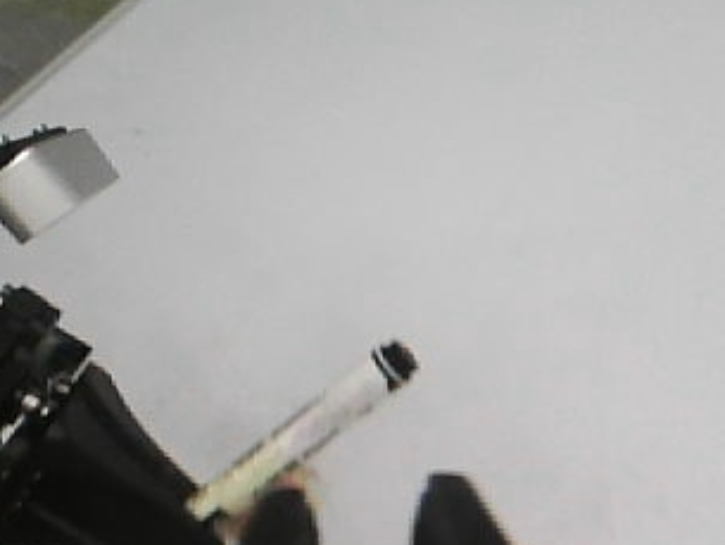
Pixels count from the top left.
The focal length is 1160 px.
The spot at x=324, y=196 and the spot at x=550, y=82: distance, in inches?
5.7 inches

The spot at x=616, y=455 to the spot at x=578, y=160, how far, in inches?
6.8 inches

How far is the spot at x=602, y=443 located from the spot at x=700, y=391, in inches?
1.8 inches

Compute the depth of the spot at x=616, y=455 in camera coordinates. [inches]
19.4 inches

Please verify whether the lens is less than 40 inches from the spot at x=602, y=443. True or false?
true

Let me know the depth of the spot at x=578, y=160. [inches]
23.6 inches

